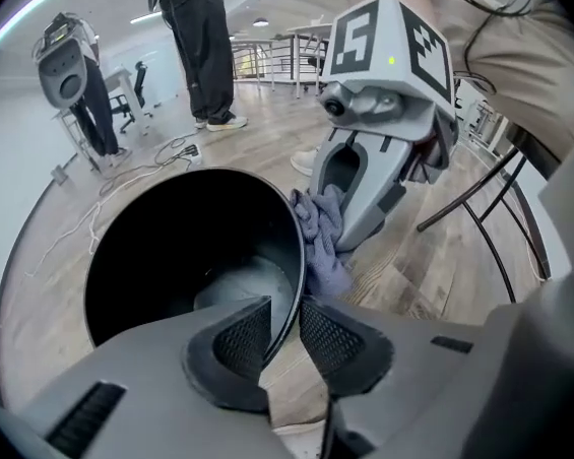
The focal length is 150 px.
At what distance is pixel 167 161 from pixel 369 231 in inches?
39.15

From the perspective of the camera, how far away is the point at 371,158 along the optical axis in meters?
0.098

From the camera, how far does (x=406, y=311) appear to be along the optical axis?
28.9 cm

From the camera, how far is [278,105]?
1.166 meters

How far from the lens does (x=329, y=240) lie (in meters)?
0.117

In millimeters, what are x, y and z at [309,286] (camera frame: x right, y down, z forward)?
(19, 48, 123)

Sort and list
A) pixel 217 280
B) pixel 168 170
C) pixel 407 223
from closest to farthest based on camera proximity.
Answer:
pixel 217 280, pixel 407 223, pixel 168 170

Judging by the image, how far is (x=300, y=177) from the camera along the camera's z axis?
0.549 meters

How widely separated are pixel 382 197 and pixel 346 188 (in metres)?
0.052

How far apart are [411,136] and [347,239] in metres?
0.084

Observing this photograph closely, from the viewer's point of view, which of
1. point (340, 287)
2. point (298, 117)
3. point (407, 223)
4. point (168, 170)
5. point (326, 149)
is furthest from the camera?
point (298, 117)

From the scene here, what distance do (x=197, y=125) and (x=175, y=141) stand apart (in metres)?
0.272

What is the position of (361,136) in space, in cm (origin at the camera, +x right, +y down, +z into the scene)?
(6.1, -7.5, 10.5)

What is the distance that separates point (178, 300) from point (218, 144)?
833mm

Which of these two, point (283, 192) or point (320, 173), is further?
point (283, 192)

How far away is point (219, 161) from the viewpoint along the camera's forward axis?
24.87 inches

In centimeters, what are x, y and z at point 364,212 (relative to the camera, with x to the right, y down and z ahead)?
(5.6, -1.2, 10.3)

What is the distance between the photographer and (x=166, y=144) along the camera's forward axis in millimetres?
836

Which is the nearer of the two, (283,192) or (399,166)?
(399,166)

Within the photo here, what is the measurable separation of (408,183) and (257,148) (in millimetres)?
705

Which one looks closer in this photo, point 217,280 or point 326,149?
point 326,149

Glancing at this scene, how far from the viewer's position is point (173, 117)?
4.400 feet

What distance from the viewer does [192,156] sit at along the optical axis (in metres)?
0.630
